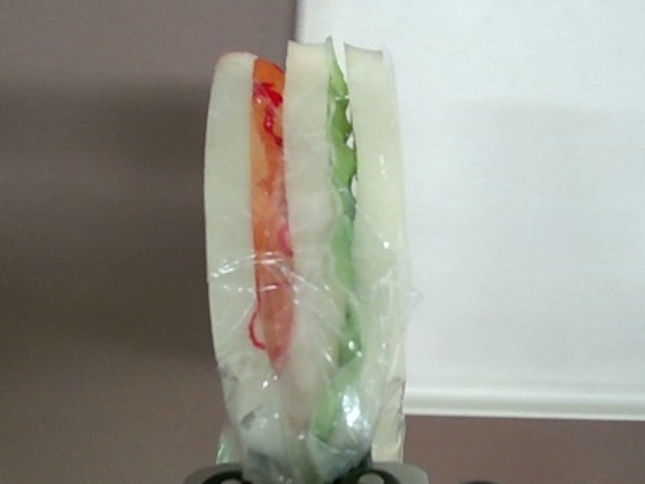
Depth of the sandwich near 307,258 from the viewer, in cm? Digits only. 12.7
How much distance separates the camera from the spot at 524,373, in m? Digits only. 0.376
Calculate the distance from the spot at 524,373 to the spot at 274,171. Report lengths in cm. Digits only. 29.4
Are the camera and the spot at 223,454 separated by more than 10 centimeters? yes
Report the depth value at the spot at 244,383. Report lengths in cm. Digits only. 12.4
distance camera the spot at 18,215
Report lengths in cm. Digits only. 34.7
